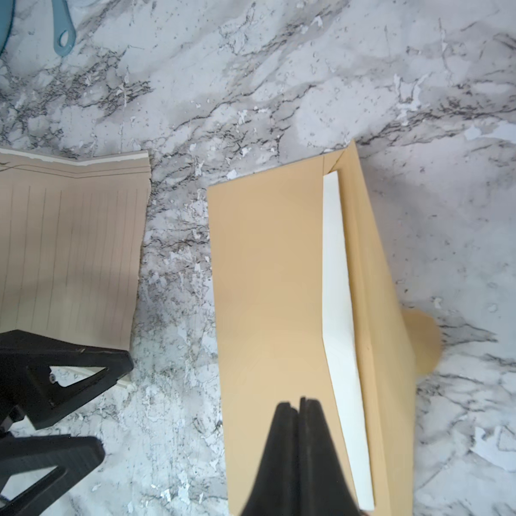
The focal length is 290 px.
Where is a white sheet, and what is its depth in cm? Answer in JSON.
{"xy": [339, 291], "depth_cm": 17.7}
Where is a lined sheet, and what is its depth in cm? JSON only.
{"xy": [44, 250], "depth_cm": 28.0}
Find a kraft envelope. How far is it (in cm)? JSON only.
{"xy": [268, 291], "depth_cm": 19.6}
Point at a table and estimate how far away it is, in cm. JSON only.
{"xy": [500, 224], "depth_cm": 15.4}
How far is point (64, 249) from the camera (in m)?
0.28
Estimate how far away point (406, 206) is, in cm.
17.2
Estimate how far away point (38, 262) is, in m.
0.28
